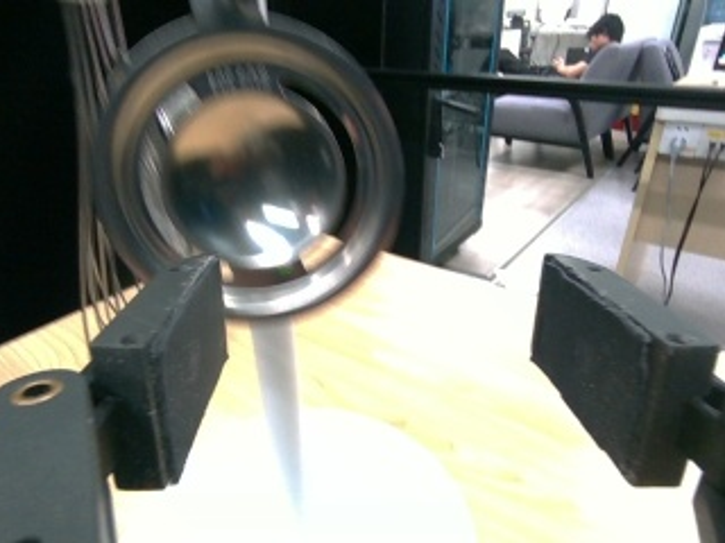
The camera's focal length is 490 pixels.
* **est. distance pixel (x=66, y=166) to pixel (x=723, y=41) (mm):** 1733
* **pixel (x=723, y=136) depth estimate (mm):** 1221
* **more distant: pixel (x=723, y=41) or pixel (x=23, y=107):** pixel (x=723, y=41)
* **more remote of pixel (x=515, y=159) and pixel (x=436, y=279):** pixel (x=515, y=159)
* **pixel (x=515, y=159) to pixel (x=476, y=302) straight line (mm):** 3109
